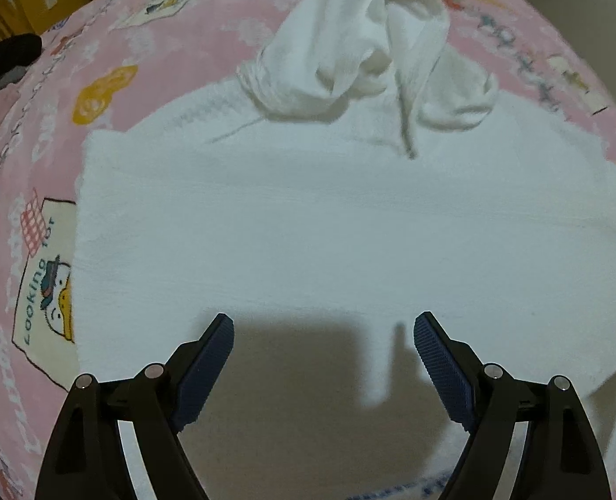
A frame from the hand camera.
How far is the large white hoodie at (319, 226) away from pixel (166, 100), in centimetres? Format: JSON

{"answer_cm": 20.9}

Relative to the camera, is the large white hoodie at (319, 226) farther off than pixel (213, 336)? Format: JSON

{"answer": true}

depth check: pixel (229, 38) vs pixel (275, 315), which is farther
Format: JSON

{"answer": "pixel (229, 38)"}

Under 40 centimetres from the camera, pixel (166, 100)? Format: JSON

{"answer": true}

What is the depth value of pixel (513, 60), in centimetres? Format: JSON

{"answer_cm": 23.9}

Say the depth of pixel (188, 384). Give it in centimetres. Format: JSON

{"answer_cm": 7.2}

Please report the distance between the lens and pixel (511, 60). Give it in centimetres. Format: JSON

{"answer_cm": 24.0}

